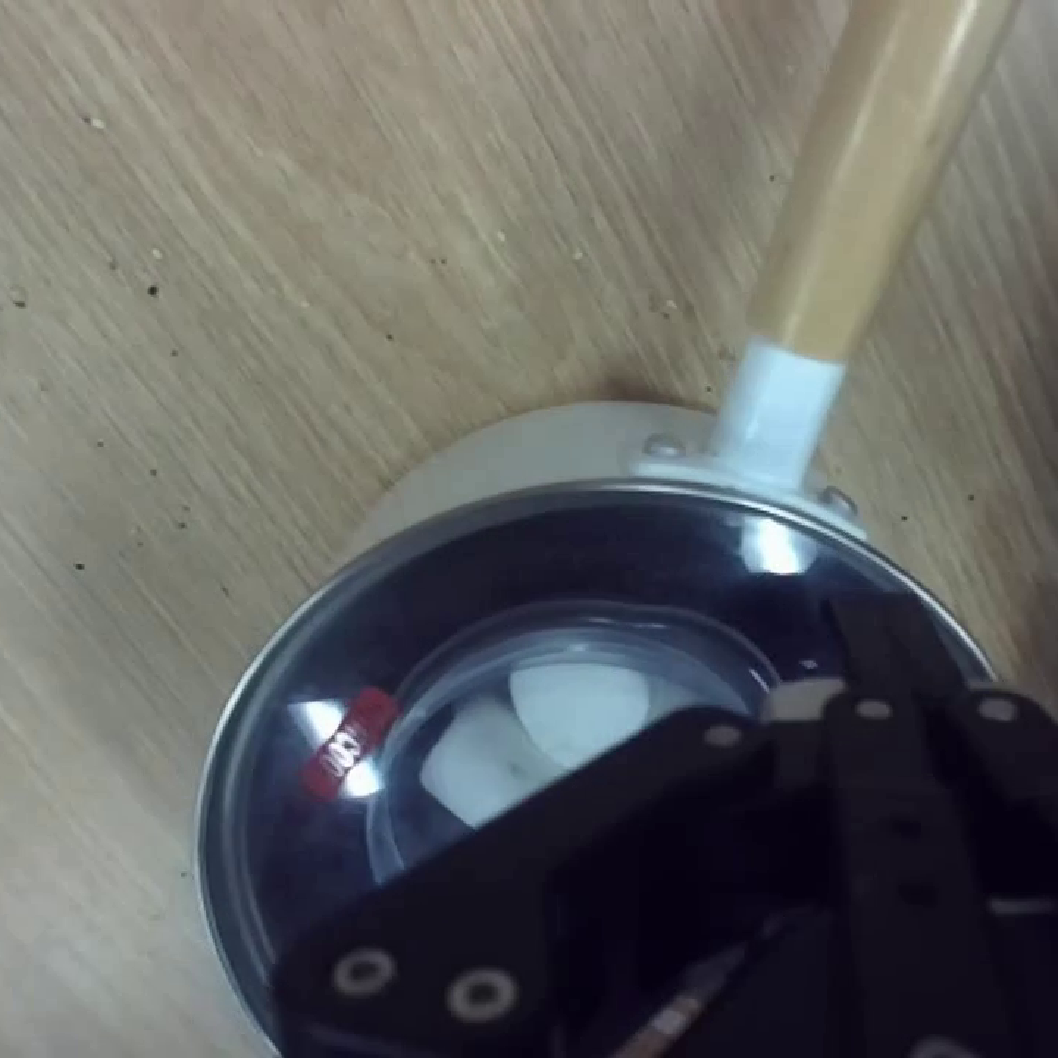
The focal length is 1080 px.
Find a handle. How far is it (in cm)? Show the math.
Location: (917, 46)
Endpoints: (807, 132), (932, 189)
Size in the image = √((932 - 807)² + (189 - 132)²) = 137 px
Real size ≈ 2.3 cm
Distance = focal length · real size / size in the image = 1080 · 2.3 / 137 = 18.1 cm
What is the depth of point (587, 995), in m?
0.10
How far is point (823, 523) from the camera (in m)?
0.19
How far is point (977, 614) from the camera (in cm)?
29.0
